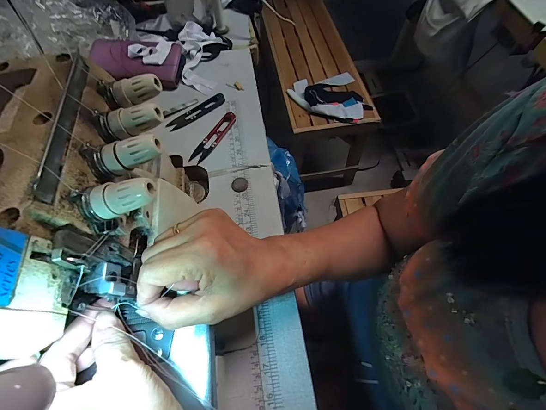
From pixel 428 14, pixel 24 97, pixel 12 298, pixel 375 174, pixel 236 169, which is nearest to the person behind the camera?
pixel 12 298

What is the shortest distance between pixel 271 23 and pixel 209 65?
738mm

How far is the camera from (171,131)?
16.67 inches

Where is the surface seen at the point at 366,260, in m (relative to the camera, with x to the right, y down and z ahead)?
(0.101, 0.060, 0.295)

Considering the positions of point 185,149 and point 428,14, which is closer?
point 185,149

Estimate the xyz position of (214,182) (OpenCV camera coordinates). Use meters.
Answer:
(-0.082, -0.031, 0.380)

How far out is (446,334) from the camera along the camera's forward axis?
20.9 centimetres

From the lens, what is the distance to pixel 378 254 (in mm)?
303

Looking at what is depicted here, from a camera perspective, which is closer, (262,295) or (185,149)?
(262,295)

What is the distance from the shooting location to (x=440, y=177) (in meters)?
0.229

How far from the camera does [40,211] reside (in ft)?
0.490

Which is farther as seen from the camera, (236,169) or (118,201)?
(236,169)

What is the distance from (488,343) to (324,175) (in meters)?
0.987

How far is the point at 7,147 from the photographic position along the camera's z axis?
0.538 ft

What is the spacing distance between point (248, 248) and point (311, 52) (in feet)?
3.579

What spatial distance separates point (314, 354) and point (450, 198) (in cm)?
81.1

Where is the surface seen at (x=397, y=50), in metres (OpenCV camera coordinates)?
(0.538, -0.665, 1.171)

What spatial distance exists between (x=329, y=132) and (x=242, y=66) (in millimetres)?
470

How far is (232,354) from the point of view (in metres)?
0.280

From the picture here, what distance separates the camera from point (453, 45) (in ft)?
2.416

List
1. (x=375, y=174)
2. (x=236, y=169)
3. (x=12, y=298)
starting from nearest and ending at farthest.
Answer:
(x=12, y=298) < (x=236, y=169) < (x=375, y=174)

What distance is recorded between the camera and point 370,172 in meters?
1.319

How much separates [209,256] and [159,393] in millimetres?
77
